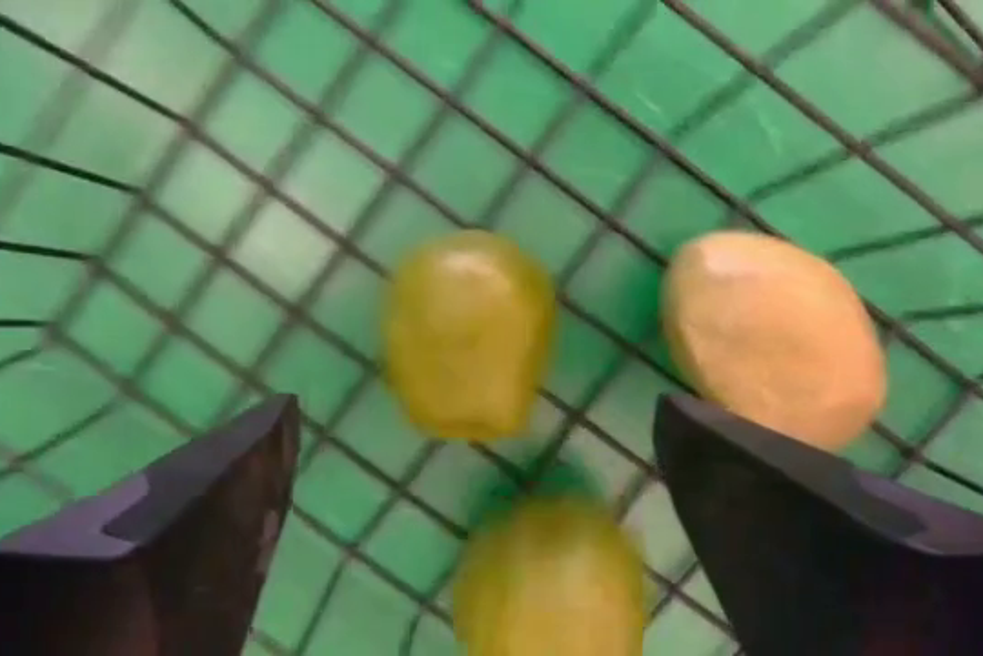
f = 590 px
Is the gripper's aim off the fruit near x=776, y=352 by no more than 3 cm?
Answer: No
